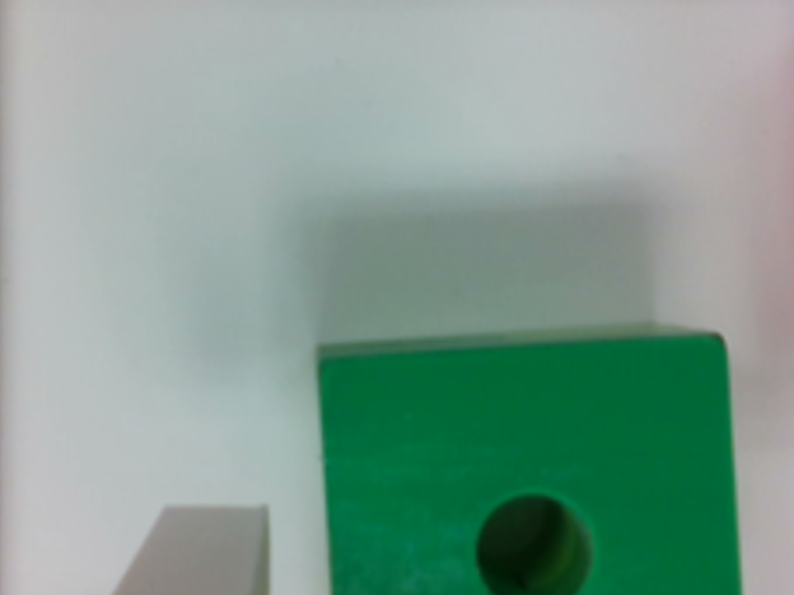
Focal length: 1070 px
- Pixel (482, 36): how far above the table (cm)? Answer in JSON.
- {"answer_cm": 0}
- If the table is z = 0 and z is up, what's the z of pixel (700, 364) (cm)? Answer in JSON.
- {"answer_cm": 3}
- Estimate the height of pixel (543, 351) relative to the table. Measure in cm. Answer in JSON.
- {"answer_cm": 3}
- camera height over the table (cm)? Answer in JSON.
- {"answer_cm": 19}
